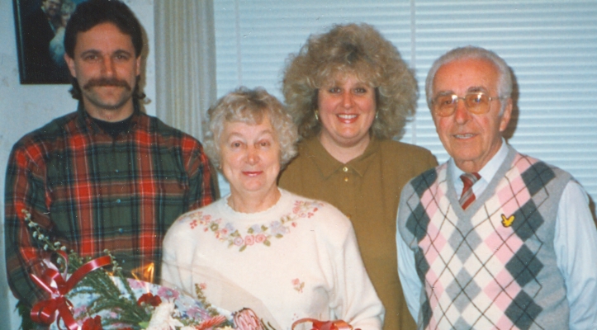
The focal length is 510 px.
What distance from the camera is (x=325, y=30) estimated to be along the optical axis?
2318 millimetres

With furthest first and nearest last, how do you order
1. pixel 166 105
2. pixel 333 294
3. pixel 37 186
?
pixel 166 105, pixel 37 186, pixel 333 294

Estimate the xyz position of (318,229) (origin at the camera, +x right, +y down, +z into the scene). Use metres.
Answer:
(0.07, 0.23, 1.79)

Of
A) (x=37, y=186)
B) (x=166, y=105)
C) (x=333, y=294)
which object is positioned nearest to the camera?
(x=333, y=294)

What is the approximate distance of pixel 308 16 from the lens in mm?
3240

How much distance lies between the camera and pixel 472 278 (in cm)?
165

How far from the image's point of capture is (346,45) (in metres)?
2.17

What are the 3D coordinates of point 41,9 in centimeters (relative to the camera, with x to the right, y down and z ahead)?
(-147, -89, 294)

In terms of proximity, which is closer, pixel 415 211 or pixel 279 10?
pixel 415 211

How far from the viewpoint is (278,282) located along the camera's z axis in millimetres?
1691

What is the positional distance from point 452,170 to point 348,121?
0.50m

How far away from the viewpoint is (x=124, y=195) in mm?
2166

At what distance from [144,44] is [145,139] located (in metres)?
1.10

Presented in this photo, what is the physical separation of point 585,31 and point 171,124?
2592 millimetres

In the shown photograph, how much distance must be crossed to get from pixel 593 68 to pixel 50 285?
129 inches

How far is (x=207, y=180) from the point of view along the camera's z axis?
2.23 m

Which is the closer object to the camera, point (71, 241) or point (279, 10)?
point (71, 241)

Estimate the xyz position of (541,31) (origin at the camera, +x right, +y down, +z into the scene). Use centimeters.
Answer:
(151, -83, 319)

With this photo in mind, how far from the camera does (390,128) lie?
2291mm

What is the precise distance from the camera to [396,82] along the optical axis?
220 cm

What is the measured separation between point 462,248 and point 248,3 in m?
2.20

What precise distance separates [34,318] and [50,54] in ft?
7.52
